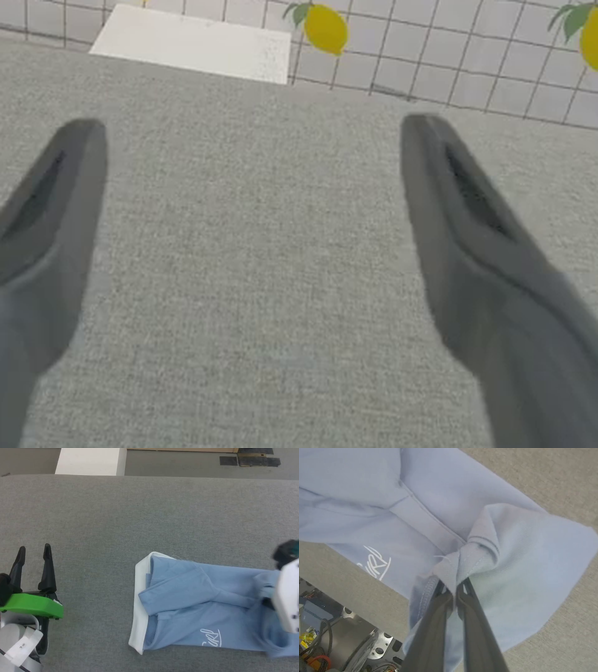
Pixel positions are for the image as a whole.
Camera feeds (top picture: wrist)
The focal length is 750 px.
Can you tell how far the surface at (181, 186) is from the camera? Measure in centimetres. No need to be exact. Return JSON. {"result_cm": 31}
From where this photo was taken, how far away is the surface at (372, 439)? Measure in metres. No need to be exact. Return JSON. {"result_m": 0.24}
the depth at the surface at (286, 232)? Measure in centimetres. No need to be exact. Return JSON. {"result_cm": 30}
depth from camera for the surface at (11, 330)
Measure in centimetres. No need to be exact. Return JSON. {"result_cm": 8}
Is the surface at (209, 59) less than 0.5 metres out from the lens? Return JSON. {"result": false}
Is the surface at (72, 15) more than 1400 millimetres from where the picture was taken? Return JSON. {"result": false}
